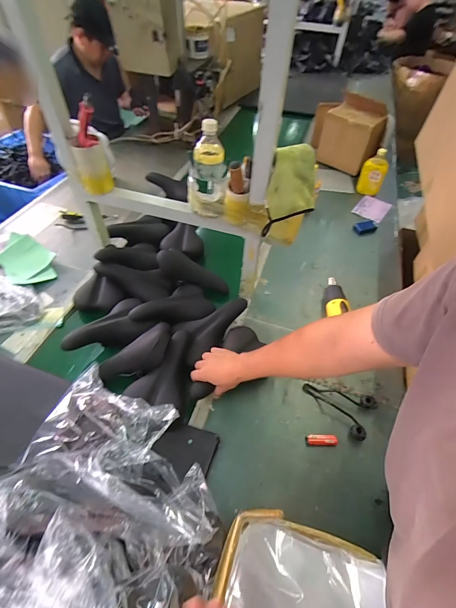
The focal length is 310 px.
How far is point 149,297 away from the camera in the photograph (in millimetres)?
1024

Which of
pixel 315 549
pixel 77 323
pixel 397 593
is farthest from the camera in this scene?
pixel 77 323

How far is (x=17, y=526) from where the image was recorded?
48.1cm

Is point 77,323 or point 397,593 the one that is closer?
point 397,593

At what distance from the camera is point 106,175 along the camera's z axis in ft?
2.844

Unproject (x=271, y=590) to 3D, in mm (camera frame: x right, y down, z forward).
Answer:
(74, 490, 522)

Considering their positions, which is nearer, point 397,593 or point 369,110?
point 397,593

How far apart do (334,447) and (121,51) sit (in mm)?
2036

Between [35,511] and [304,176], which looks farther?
[304,176]

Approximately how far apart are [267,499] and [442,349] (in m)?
0.562

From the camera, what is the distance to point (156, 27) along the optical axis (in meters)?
1.401

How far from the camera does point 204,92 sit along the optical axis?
154.4cm

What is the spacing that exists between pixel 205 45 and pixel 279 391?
6.480 ft

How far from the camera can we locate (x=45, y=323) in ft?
3.100

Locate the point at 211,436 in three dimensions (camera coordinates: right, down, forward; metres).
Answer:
(-0.040, 0.321, 0.742)

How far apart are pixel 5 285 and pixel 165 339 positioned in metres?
0.618

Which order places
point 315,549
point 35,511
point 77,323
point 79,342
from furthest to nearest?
point 77,323, point 79,342, point 315,549, point 35,511

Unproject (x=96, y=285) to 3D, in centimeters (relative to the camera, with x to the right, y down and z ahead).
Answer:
(-41.9, -5.8, 97.6)

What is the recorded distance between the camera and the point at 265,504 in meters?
0.677

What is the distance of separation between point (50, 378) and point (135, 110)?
1843 millimetres

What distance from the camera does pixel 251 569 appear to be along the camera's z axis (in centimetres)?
53.2

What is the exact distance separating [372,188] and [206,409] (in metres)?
1.262

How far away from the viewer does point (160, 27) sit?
4.555 feet
